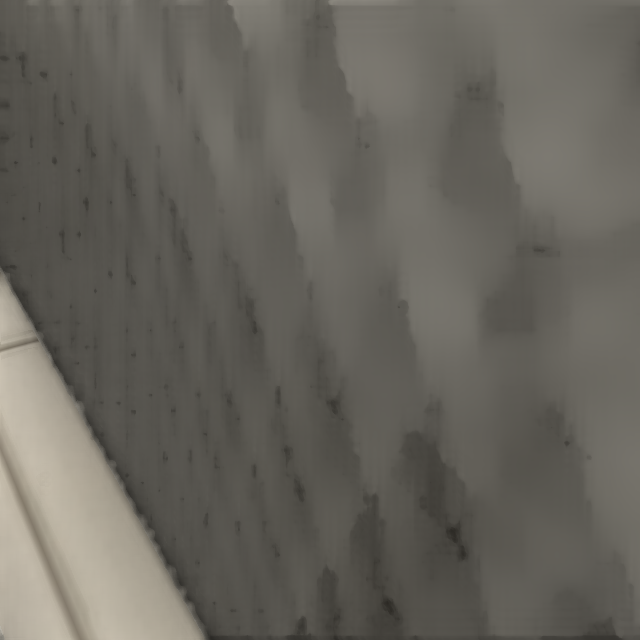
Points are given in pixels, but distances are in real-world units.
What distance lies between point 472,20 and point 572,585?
93 millimetres

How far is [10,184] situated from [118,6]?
0.219 metres

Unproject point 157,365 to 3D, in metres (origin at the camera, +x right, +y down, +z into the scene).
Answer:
(-0.069, 0.019, 0.200)

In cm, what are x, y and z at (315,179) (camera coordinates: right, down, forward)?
(-0.1, -3.0, 10.2)

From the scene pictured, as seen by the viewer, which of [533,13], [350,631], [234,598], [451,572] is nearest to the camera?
[533,13]

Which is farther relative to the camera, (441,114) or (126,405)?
(126,405)

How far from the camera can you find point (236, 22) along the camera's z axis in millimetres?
107

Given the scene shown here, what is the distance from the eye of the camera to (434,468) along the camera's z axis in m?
0.098

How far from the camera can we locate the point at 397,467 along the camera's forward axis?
0.350 feet

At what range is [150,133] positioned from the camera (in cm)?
15.1

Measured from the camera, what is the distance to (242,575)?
0.628ft

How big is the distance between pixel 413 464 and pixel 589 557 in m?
0.035

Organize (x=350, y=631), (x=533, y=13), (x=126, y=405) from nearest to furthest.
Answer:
(x=533, y=13) < (x=350, y=631) < (x=126, y=405)

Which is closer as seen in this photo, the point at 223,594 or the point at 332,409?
the point at 332,409

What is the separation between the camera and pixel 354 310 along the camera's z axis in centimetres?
10.4

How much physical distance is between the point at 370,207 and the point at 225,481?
129mm

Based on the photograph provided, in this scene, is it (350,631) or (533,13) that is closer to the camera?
(533,13)

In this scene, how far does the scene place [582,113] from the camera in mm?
62

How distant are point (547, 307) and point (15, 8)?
0.264 m

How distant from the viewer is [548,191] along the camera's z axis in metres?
0.068

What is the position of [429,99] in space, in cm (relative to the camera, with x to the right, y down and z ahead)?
(1.8, -3.6, 7.8)

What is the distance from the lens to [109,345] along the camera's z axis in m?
0.243

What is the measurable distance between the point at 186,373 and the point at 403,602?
107 millimetres
